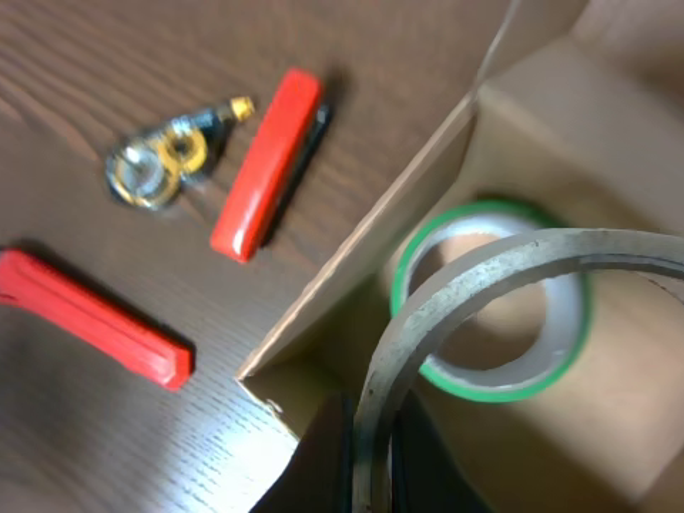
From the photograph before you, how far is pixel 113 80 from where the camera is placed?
0.985 ft

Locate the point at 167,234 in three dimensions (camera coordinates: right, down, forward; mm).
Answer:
(-103, -13, 284)

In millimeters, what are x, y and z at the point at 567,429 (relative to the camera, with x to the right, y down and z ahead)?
(120, 92, 235)

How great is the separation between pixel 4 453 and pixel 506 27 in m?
0.34

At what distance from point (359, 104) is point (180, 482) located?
0.24 meters

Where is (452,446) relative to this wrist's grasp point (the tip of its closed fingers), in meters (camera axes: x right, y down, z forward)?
(0.052, 0.068, 0.150)

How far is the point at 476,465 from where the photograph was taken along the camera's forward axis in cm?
24.1

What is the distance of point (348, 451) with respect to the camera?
67mm

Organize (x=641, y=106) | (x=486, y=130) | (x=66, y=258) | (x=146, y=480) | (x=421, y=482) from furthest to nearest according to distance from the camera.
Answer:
(x=66, y=258) > (x=146, y=480) > (x=641, y=106) > (x=486, y=130) > (x=421, y=482)

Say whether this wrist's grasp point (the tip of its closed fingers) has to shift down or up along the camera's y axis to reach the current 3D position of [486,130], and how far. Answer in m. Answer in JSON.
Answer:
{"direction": "up", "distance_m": 0.085}

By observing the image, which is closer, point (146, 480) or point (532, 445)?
point (532, 445)

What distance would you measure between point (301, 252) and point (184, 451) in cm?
13.0

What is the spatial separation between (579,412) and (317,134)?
211 mm

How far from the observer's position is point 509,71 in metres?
0.19

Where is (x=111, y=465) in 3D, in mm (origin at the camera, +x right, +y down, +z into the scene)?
(-131, 119, 275)

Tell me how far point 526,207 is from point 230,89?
188 millimetres

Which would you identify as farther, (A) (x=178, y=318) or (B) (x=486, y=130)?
(A) (x=178, y=318)

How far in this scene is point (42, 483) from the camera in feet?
0.92

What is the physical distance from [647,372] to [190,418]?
0.25m

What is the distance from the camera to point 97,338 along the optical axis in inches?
10.70

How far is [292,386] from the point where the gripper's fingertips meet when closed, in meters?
0.11

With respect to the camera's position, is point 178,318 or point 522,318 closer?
point 522,318

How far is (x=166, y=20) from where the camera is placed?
29.9cm

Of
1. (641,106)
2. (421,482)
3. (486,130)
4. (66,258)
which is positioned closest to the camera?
(421,482)

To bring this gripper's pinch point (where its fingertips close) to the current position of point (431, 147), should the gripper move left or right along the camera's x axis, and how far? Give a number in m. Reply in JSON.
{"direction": "right", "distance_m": 0.024}

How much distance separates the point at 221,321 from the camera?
10.75 inches

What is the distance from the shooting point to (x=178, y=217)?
0.931 ft
